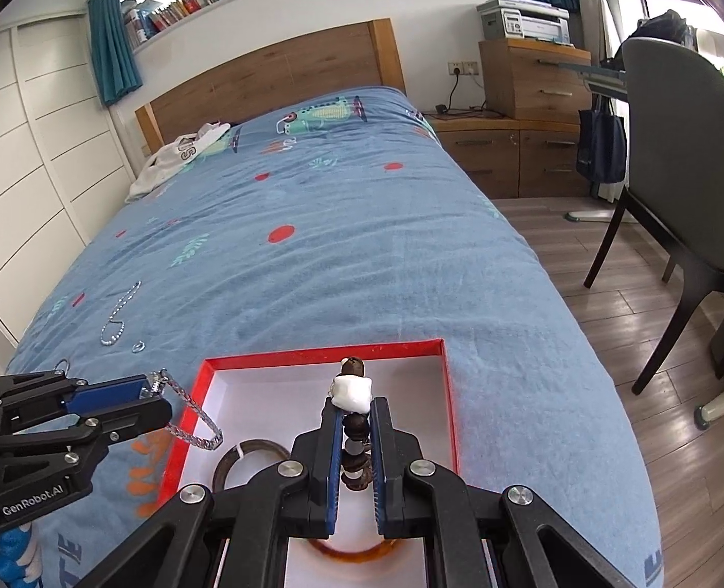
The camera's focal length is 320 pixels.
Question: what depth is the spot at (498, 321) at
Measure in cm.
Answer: 26.5 centimetres

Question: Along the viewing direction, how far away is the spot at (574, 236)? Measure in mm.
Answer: 1146 millimetres

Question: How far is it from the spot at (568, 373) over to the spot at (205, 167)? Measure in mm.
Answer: 1364 millimetres

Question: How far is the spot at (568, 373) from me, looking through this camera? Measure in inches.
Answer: 8.5 inches

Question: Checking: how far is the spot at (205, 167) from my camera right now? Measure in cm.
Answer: 113.2 centimetres

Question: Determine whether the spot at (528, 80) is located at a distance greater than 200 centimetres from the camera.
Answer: nope

